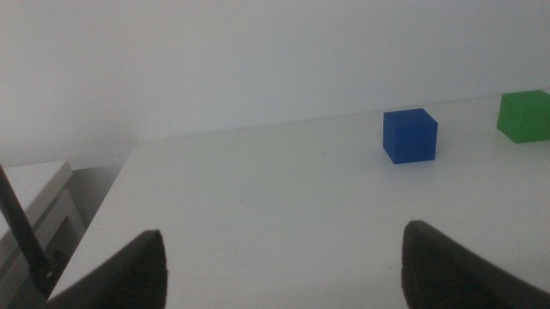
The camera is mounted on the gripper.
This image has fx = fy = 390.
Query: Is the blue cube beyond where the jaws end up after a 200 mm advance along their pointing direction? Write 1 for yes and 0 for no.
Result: 1
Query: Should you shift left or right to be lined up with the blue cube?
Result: right
